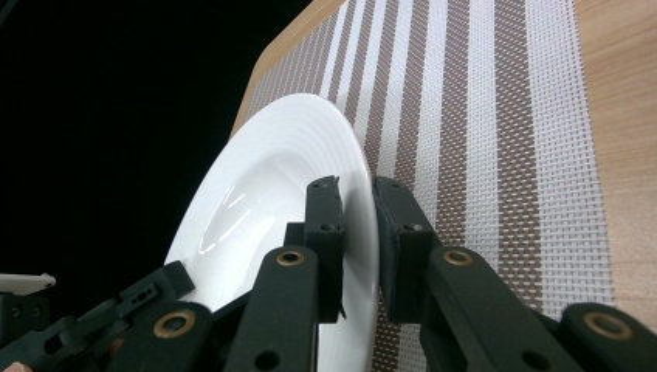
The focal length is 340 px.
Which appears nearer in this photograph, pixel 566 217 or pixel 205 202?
pixel 566 217

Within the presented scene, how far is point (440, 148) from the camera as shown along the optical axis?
0.434 feet

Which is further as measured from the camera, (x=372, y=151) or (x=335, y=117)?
(x=372, y=151)

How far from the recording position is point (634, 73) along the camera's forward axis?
89 mm

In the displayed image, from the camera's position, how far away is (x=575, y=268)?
0.273 feet

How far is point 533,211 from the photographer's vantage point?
9.6 cm

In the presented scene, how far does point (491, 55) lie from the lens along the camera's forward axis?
0.13 metres

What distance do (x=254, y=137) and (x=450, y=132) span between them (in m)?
0.12

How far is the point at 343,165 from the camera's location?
0.336 ft

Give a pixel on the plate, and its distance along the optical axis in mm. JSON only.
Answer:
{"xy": [271, 177], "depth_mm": 197}

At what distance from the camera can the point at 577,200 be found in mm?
88

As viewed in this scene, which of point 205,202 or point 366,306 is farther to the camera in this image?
point 205,202

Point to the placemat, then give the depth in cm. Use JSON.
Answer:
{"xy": [498, 155], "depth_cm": 11.2}

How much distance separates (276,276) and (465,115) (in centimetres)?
10.0

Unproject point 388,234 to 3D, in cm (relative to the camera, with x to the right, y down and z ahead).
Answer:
(1.4, 1.1, 7.8)

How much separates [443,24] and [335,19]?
13.1 centimetres

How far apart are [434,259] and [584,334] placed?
1.03 inches

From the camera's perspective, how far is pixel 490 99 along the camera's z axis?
4.81 inches

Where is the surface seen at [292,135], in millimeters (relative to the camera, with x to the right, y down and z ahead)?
(-18, -25, 168)
